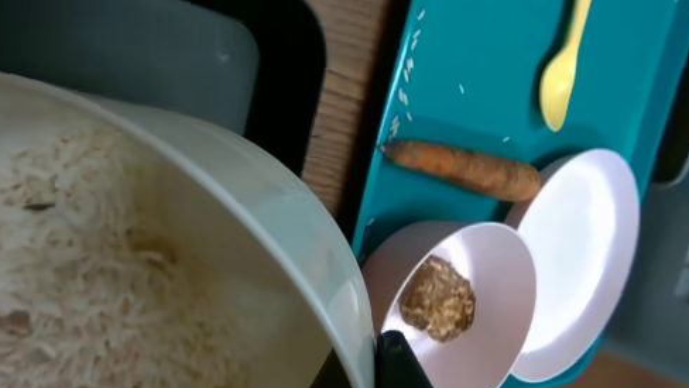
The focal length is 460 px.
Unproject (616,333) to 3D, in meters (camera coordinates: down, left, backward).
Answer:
(0.134, -0.261, -0.424)

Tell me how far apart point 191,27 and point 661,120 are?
0.393 m

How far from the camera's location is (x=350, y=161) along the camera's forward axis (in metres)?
0.238

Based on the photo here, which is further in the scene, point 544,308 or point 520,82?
point 544,308

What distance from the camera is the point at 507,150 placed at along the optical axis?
0.297m

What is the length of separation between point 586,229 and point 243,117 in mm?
301

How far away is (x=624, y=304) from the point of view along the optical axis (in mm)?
420

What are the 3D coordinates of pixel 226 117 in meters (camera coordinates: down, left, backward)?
(-0.032, 0.050, -0.198)

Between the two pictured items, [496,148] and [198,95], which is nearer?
[198,95]

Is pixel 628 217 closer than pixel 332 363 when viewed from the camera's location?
No

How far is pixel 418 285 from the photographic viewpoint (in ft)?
0.813

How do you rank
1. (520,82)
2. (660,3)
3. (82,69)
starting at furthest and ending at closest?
(660,3)
(520,82)
(82,69)

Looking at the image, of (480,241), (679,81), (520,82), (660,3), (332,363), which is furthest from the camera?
(679,81)

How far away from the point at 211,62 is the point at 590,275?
0.357 metres

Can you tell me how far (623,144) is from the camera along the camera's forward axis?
377 millimetres

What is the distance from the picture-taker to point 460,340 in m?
0.285

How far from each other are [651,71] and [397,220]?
11.32 inches

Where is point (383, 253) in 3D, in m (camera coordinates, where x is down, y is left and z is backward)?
(0.031, -0.021, -0.243)

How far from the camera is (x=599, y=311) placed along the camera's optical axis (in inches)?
15.34

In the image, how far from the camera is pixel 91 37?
6.55 inches

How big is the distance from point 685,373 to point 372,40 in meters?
0.393

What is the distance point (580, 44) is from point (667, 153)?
0.175 meters

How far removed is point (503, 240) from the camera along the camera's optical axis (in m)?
0.251
